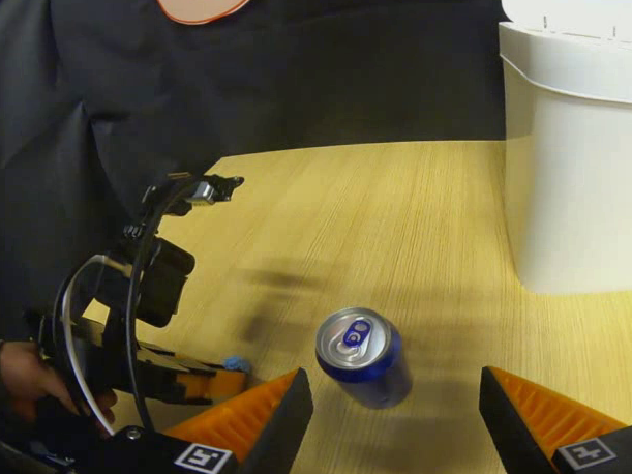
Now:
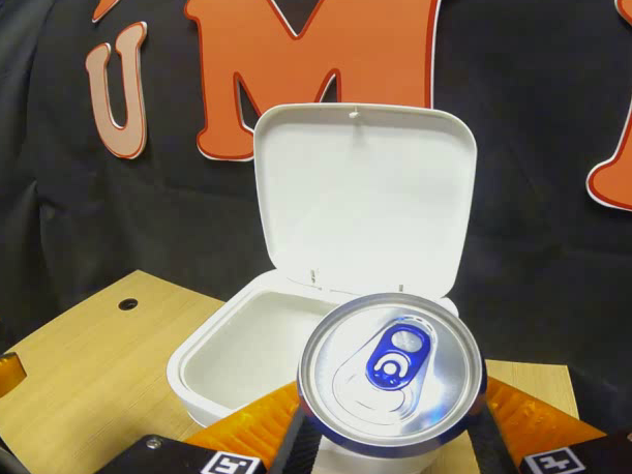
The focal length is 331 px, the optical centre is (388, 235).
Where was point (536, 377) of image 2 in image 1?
hidden
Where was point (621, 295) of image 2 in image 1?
hidden
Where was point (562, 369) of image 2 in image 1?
hidden
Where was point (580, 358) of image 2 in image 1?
hidden
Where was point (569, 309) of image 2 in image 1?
hidden
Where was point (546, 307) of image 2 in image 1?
hidden
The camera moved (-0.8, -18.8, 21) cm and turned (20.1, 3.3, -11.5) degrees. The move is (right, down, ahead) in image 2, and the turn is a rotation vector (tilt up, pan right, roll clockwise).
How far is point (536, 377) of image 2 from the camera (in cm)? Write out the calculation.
In image 1: hidden, so can't triangulate
Depth ≈ 49.1 cm
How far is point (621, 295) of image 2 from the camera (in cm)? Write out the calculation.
In image 1: hidden, so can't triangulate
Depth ≈ 38.6 cm
